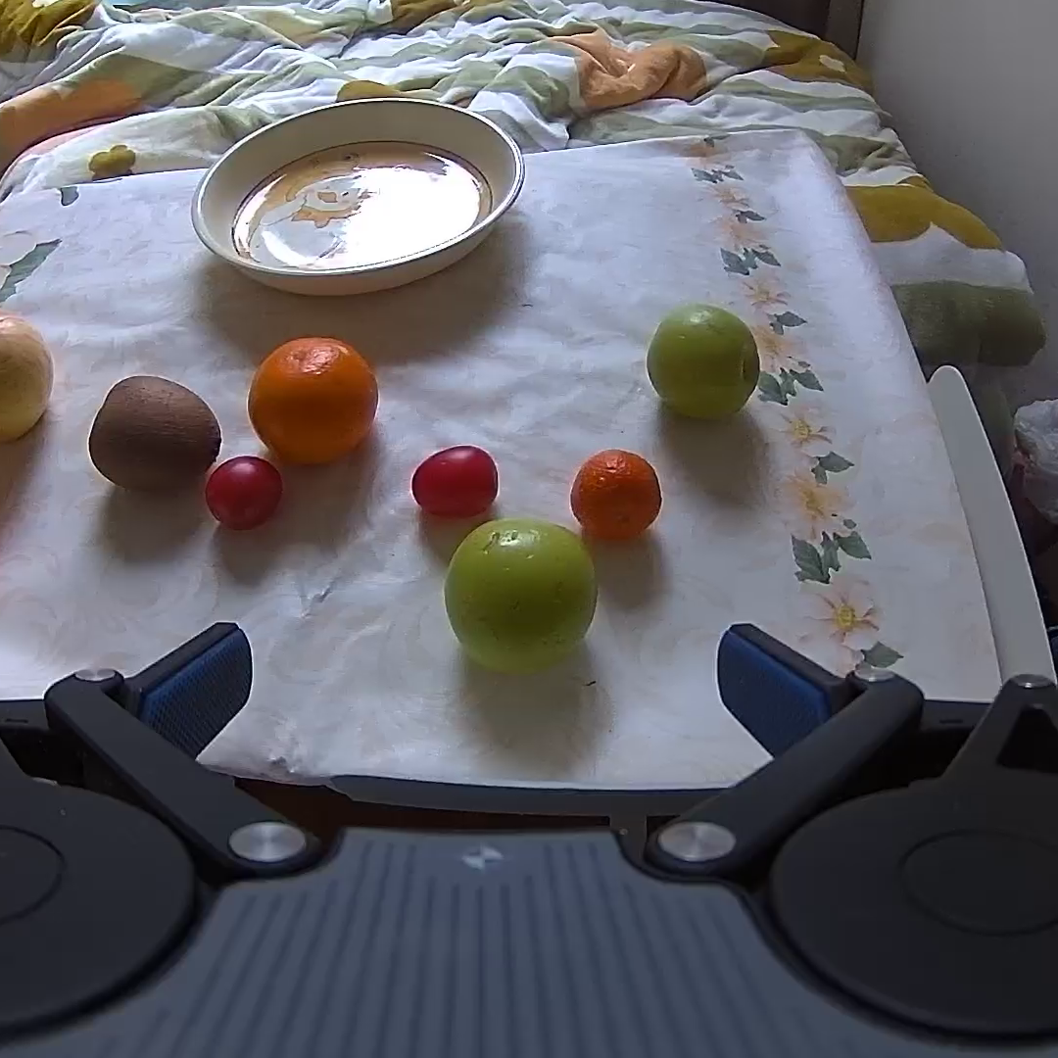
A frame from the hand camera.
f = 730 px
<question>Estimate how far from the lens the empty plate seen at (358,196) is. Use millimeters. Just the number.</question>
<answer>428</answer>
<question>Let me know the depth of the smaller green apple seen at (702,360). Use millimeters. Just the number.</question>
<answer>298</answer>
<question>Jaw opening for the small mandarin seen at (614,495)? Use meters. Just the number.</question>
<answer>0.035</answer>
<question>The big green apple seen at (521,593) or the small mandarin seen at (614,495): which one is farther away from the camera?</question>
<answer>small mandarin</answer>
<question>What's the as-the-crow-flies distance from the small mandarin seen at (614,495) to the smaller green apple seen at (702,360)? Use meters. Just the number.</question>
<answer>0.074</answer>
